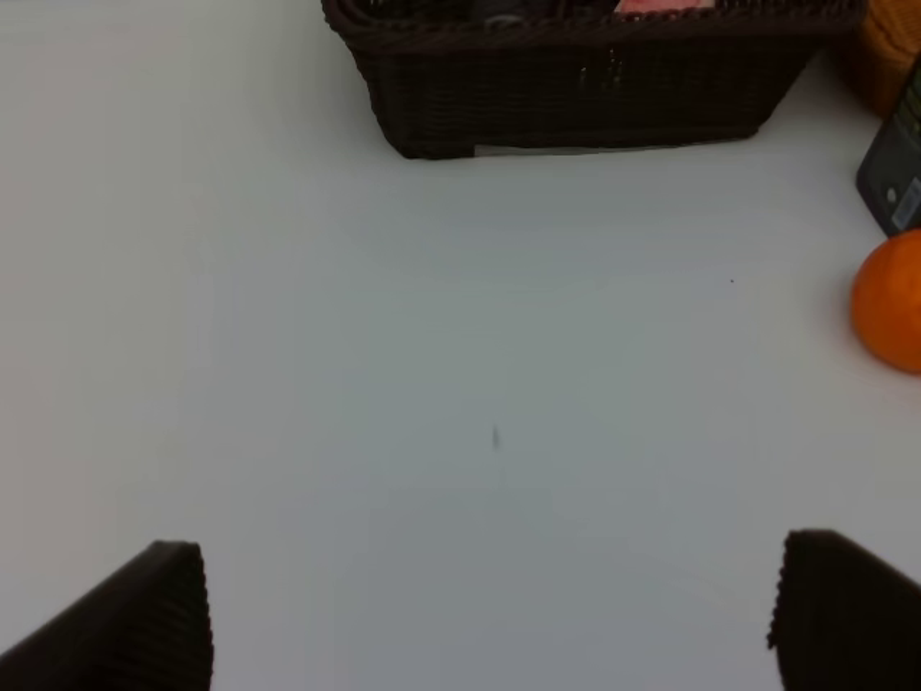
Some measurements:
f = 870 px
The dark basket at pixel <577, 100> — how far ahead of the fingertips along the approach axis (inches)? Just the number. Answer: 16.6
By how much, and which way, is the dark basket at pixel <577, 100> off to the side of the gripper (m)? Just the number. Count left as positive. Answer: -0.062
